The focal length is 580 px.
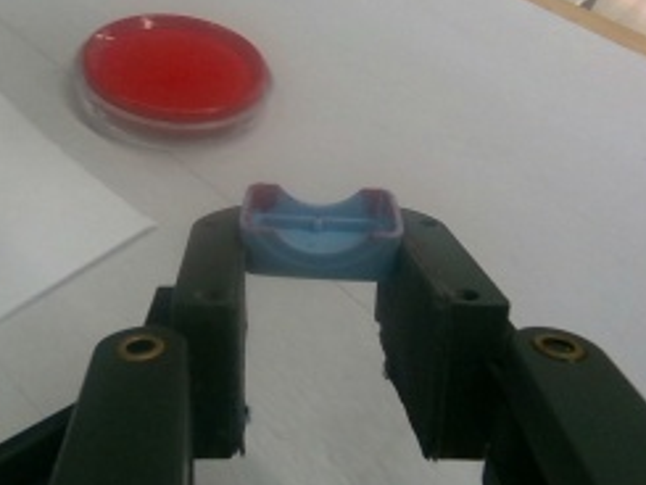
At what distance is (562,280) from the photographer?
0.22 m

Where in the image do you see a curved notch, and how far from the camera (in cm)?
[317,230], 8.4 cm

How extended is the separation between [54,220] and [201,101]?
0.07 meters

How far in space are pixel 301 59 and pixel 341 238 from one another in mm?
215

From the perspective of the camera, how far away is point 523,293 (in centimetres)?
20.6

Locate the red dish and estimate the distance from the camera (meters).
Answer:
(172, 67), 0.227 meters

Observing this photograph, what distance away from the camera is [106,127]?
0.693 ft

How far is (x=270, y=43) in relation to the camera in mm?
282

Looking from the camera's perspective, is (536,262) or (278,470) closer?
(278,470)

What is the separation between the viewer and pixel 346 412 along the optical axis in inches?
6.26

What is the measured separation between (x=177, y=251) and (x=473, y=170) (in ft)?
0.44

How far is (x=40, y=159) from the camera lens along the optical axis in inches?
7.55

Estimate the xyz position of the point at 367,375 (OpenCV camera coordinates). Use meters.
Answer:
(0.012, 0.038, 0.168)

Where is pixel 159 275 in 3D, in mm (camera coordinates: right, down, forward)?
(-50, 10, 173)

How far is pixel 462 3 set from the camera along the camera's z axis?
0.36 metres

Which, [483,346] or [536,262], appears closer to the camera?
[483,346]

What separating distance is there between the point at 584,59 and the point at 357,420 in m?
0.28

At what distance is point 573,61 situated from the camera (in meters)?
0.34

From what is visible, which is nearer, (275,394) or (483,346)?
(483,346)
